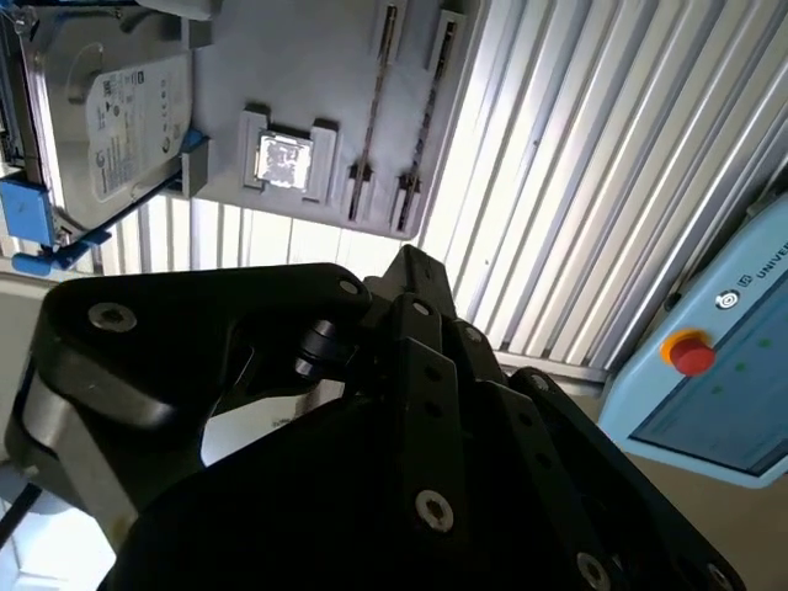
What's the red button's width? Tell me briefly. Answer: Probably around 3.6cm.
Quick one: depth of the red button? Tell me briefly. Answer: I'd say 37.0cm.
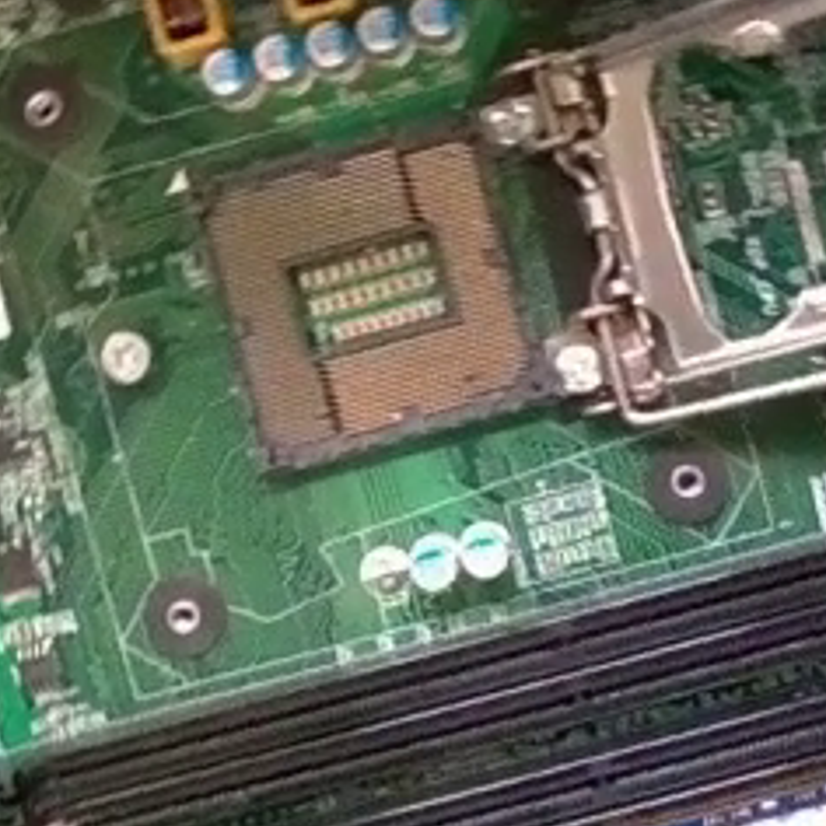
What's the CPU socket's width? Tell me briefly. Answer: Probably around 3.9cm.
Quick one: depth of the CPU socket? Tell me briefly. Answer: I'd say 19.8cm.
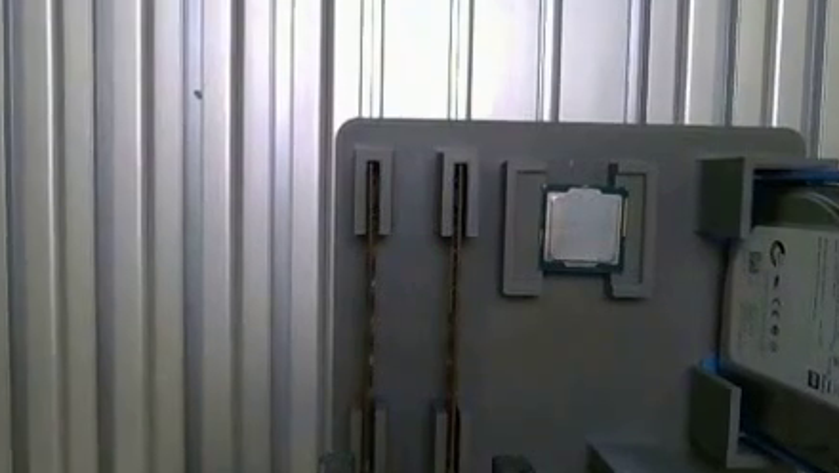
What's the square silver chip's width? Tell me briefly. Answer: Probably around 3.3cm.
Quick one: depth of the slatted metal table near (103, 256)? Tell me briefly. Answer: I'd say 33.6cm.
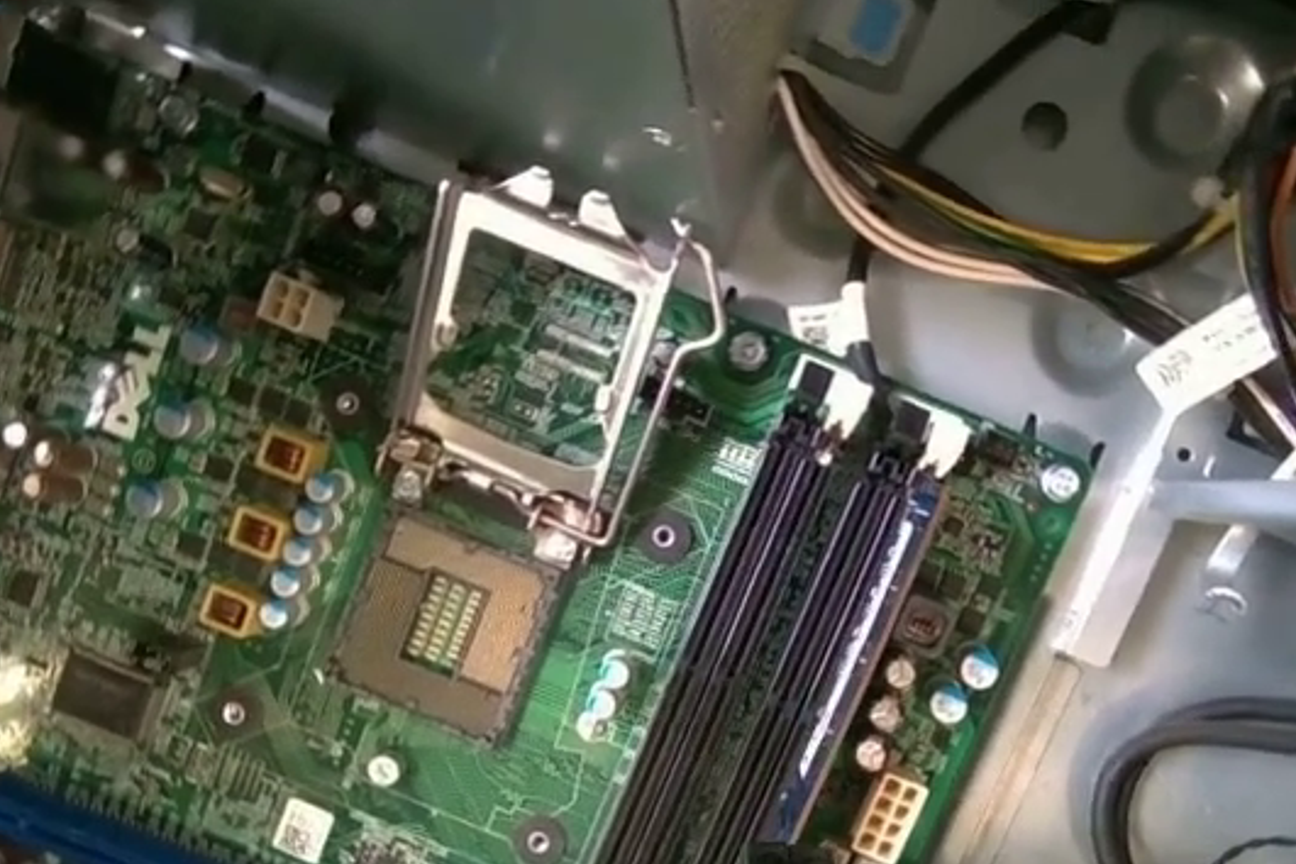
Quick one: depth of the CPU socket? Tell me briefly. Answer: I'd say 21.4cm.
